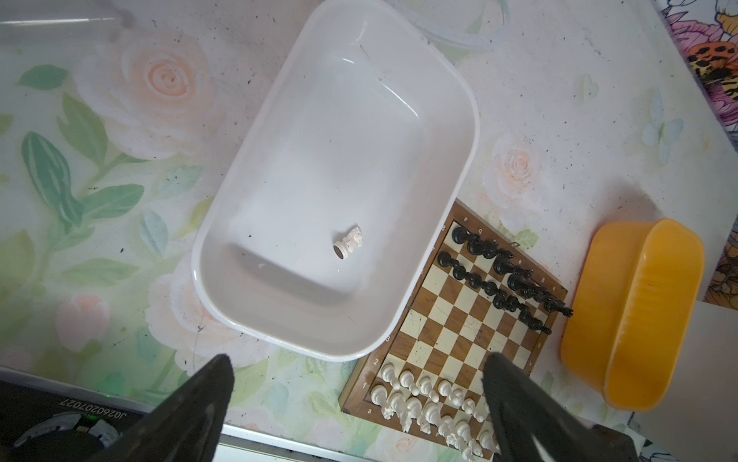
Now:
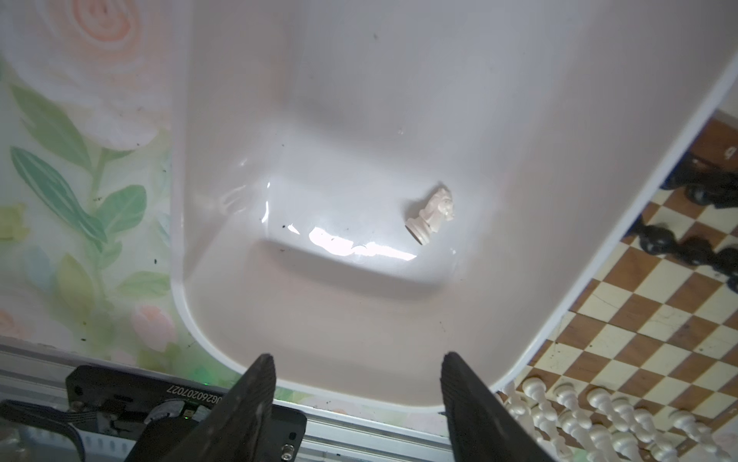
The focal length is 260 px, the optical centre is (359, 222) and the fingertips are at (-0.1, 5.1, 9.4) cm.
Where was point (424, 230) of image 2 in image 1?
[345, 248]
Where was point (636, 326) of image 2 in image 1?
[458, 329]
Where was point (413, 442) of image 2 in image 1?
out of view
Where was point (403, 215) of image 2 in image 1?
[332, 239]
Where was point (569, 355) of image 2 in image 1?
[426, 352]
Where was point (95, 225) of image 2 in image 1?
[75, 209]
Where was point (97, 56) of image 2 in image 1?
[152, 99]
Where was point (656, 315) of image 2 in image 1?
[466, 322]
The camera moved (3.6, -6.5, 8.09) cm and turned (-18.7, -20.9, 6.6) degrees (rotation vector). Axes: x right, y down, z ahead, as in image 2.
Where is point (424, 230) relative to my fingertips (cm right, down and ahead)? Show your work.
Same point in image 1: (345, 248)
Lens distortion: small
Corrected for the turn = (345, 248) rotated by (18.7, 20.9, -6.6) degrees = (442, 156)
Parallax in y = 156 - 230 = -74 px
Pixels from centre = 156 - 222 = -66 px
Depth = (focal length * move down - pixels from centre * move ahead) / parallax = (260 * (-6.5) - (-66) * 8.09) / (-74) = (-1690 - (-533.94)) / (-74) = -1156.06 / (-74) = 15.6 cm
Right of the camera = (x - centre x) * depth / focal length = (424 - 359) * 15.6 / 260 = 3.9 cm
Down from the camera = (y - centre y) * depth / focal length = (230 - 222) * 15.6 / 260 = 0.5 cm
From the fingertips = (right, down, depth) - fingertips = (3.9, 0.5, 15.6) - (-0.1, 5.1, 9.4) = (4.0, -4.6, 6.2) cm
Between the fingers? no
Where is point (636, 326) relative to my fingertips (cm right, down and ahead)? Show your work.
Same point in image 1: (458, 329)
Lens distortion: small
Corrected for the turn = (458, 329) rotated by (18.7, 20.9, -6.6) degrees = (586, 232)
Parallax in y = 232 - 326 = -94 px
Pixels from centre = 232 - 222 = 10 px
Depth = (focal length * move down - pixels from centre * move ahead) / parallax = (260 * (-6.5) - 10 * 8.09) / (-94) = (-1690 - 80.9) / (-94) = -1770.9 / (-94) = 18.8 cm
Right of the camera ≈ 20.1 cm
Down from the camera ≈ 7.0 cm
From the fingertips = (right, down, depth) - fingertips = (20.1, 7.0, 18.8) - (-0.1, 5.1, 9.4) = (20.2, 1.9, 9.4) cm
Between the fingers? no
